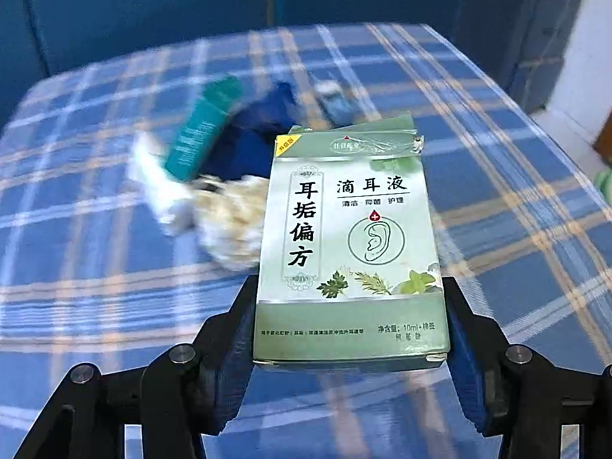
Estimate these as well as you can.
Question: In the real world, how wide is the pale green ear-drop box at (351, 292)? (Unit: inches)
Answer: 2.2 in

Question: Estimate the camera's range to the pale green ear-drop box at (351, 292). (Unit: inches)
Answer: 4.0 in

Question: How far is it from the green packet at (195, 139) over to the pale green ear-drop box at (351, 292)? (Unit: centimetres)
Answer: 13.1 cm

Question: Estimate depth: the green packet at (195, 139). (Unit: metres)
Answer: 0.183 m

